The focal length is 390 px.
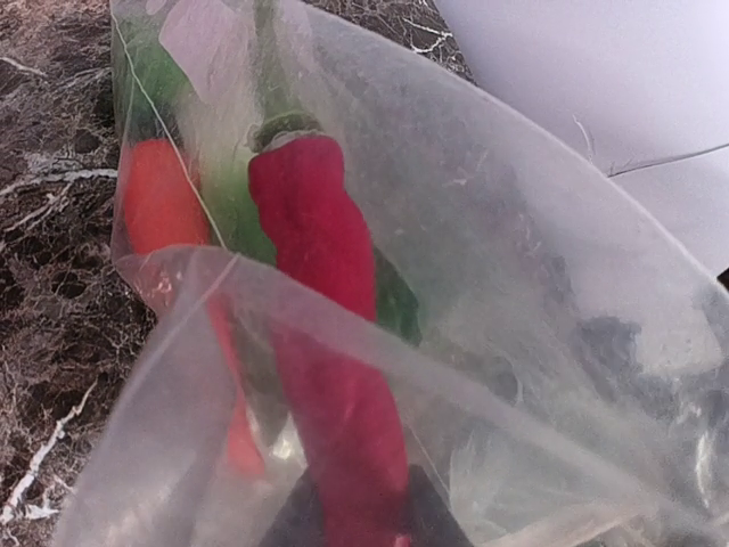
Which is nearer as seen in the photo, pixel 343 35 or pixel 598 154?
pixel 343 35

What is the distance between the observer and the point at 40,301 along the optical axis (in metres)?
0.161

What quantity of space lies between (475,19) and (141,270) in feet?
1.955

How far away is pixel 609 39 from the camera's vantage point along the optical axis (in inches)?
15.67

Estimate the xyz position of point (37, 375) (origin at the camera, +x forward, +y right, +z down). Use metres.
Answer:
(0.154, -0.168, 0.053)

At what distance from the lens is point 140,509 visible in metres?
0.172

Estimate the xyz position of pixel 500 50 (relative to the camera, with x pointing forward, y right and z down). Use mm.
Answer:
(512, 228, -350)

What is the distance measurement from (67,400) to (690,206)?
2.367 feet

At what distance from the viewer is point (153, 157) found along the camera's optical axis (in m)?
0.203

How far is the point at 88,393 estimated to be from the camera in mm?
171

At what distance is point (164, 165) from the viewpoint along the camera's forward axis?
0.671 feet

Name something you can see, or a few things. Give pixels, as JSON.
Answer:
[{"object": "long red pepper", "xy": [328, 376]}]

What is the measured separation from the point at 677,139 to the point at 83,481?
0.722 meters

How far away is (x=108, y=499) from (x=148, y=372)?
0.266 feet

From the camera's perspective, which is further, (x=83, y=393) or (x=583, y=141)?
(x=583, y=141)

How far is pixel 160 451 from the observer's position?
18.8cm

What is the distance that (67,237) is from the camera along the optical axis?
0.572 ft

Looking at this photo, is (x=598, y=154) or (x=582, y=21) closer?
(x=582, y=21)
